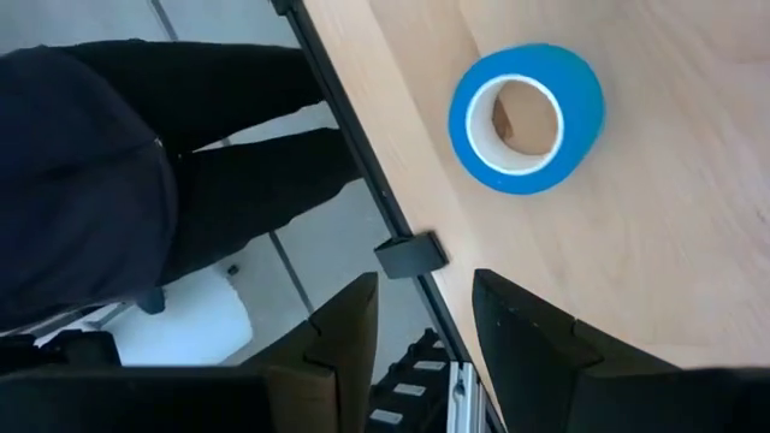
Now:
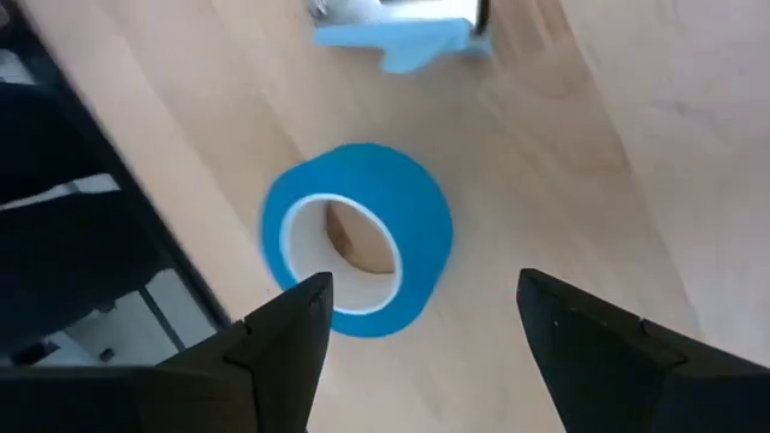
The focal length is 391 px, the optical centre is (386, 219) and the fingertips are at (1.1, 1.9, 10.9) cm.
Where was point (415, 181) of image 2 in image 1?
[581, 74]
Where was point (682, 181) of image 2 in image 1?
out of view
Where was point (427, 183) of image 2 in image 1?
[590, 77]
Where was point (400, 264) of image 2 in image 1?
[561, 130]
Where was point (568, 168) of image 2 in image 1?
[722, 59]
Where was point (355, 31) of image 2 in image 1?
out of view
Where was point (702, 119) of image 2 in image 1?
out of view
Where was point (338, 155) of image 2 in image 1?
[521, 50]
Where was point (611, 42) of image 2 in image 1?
out of view
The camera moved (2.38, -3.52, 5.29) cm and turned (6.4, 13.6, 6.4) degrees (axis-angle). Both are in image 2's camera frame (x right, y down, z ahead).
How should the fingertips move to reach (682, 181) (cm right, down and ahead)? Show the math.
In image 1: out of view, so can't triangulate
Depth by eye ≈ 10.0 cm
Right of the camera = (x - centre x) · depth / focal length = (682 - 386) · 10.0 / 391 = 7.6 cm
Down from the camera = (y - centre y) · depth / focal length = (181 - 219) · 10.0 / 391 = -1.0 cm
Offset = (right, down, depth) - fingertips = (7.6, -1.0, 10.0) - (1.1, 1.9, 10.9) = (6.5, -2.9, -0.9) cm
Between the fingers? no
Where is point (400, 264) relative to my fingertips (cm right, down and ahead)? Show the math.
In image 1: (561, 130)
Lens distortion: small
Without the rotation = (561, 130) rotated by (-6.4, -13.6, -6.4) degrees = (449, 167)
Disparity in y = 167 - 264 = -97 px
Pixels from centre = 167 - 219 = -52 px
Depth = (focal length · move down - pixels from centre · move ahead) / disparity = (391 · (-3.52) - (-52) · 5.29) / (-97) = (-1376.32 - (-275.08)) / (-97) = -1101.24 / (-97) = 11.4 cm
Right of the camera = (x - centre x) · depth / focal length = (400 - 386) · 11.4 / 391 = 0.4 cm
Down from the camera = (y - centre y) · depth / focal length = (264 - 219) · 11.4 / 391 = 1.3 cm
Offset = (right, down, depth) - fingertips = (0.4, 1.3, 11.4) - (1.1, 1.9, 10.9) = (-0.7, -0.6, 0.5) cm
Between the fingers? maybe
